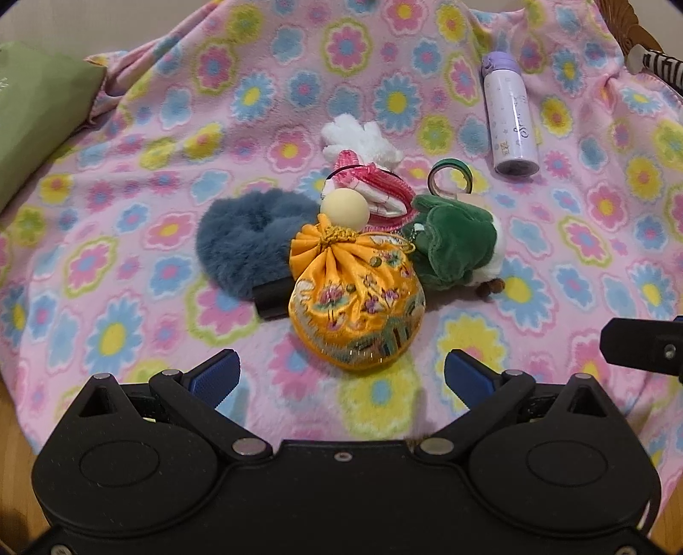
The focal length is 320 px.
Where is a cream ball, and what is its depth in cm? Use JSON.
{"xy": [344, 208], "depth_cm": 23.6}
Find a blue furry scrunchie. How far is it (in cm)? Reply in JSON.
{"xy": [246, 248], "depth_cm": 21.6}
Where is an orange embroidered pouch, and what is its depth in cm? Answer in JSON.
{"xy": [357, 299], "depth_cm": 16.3}
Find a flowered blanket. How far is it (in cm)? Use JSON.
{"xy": [128, 214], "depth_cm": 29.4}
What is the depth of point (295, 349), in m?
0.195
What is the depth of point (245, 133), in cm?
35.6
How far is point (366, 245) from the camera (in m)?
0.182
